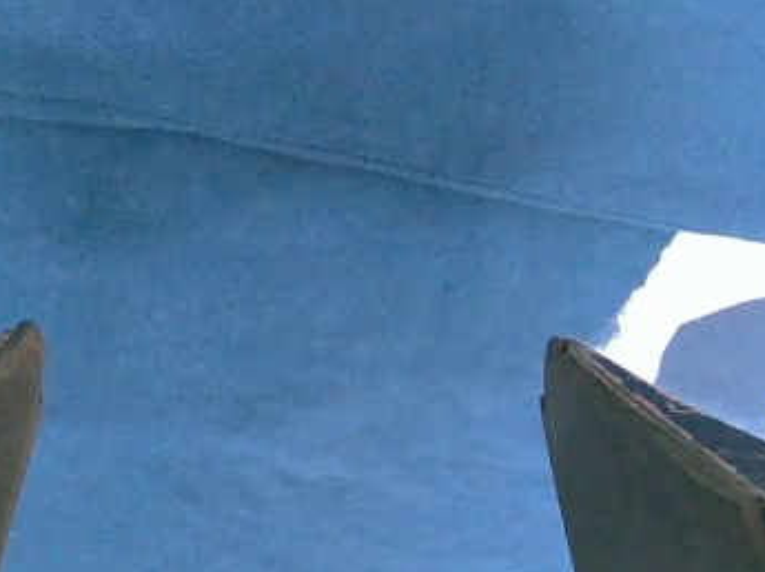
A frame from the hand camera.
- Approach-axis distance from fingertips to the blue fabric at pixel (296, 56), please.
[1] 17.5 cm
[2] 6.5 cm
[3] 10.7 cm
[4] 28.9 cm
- 2
